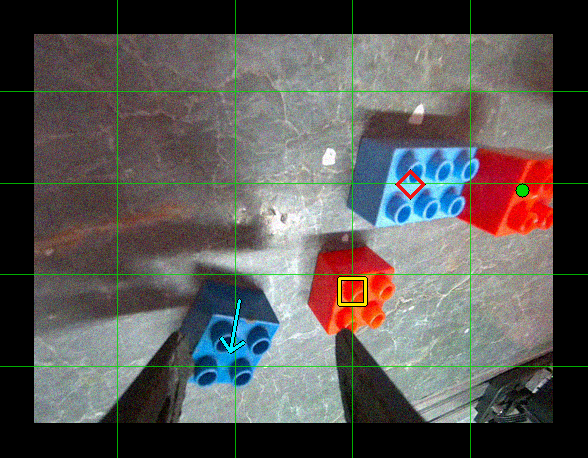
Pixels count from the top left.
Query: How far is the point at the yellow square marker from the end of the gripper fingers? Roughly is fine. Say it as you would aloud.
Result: five centimetres
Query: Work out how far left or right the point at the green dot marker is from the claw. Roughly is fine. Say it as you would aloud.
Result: right by ten centimetres
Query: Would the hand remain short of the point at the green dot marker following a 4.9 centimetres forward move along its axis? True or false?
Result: false
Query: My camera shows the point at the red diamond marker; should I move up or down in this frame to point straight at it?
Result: up
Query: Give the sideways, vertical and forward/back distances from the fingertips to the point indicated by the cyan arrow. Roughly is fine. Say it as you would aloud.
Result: left by one centimetre, down by zero centimetres, back by zero centimetres
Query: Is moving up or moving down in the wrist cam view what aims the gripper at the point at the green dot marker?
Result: up
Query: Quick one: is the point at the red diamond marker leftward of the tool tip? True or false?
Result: false
